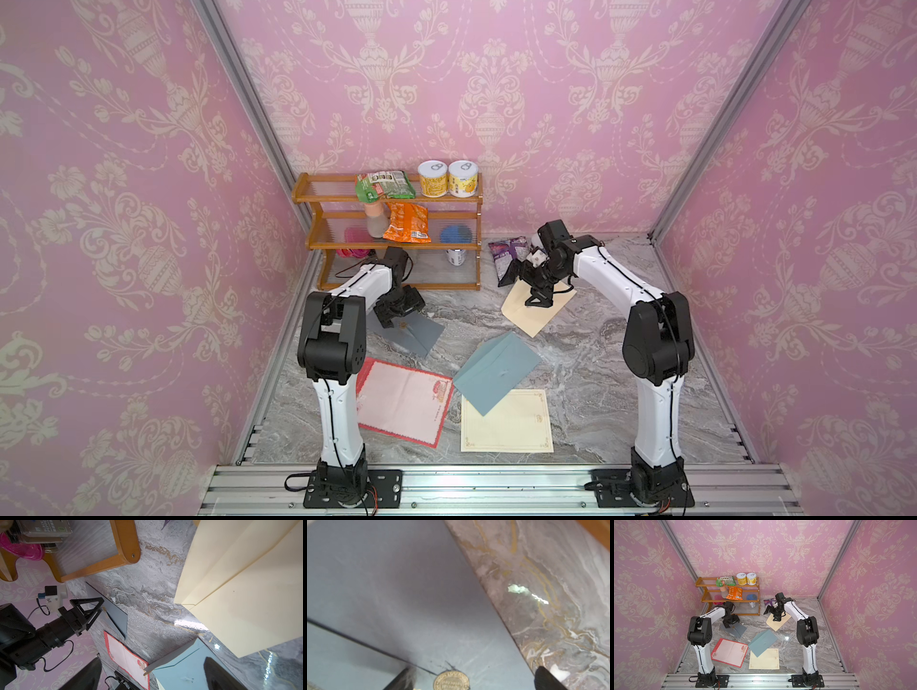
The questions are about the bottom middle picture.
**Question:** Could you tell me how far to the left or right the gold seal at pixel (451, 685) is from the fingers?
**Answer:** 16 mm left

